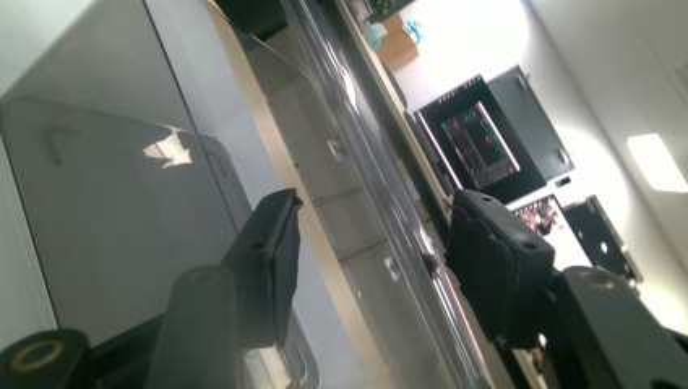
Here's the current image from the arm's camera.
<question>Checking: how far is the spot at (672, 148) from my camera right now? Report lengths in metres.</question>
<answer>The range from the camera to the spot at (672, 148) is 2.832 m.</answer>
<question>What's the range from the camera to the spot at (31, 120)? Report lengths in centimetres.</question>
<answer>Seen from the camera, the spot at (31, 120) lies at a depth of 17.3 cm.</answer>
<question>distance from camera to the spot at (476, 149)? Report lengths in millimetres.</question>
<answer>In this image, the depth of the spot at (476, 149) is roughly 1656 mm.</answer>
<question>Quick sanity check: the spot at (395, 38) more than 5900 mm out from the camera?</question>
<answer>Nope</answer>
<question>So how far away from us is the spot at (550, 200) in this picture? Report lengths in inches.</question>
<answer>Relative to the camera, the spot at (550, 200) sits at a depth of 60.3 in.</answer>
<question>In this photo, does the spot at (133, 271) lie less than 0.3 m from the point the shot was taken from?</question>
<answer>Yep</answer>
